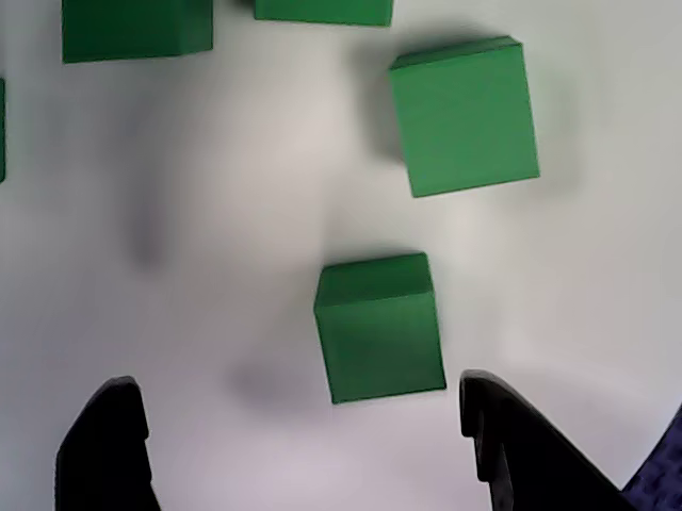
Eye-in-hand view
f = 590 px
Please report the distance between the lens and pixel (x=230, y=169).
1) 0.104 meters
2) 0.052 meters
1)
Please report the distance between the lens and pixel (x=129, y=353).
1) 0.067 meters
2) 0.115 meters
2)
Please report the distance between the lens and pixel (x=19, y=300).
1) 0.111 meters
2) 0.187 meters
1)
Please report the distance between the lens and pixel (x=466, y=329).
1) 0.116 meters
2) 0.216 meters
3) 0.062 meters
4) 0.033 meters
1)
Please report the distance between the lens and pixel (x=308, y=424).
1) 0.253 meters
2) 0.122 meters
2)
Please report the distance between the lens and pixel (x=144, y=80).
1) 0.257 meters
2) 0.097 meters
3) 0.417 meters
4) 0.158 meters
2)
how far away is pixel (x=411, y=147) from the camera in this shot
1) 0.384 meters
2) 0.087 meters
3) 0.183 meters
2)
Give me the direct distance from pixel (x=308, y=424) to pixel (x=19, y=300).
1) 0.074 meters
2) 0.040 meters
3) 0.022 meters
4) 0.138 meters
1)
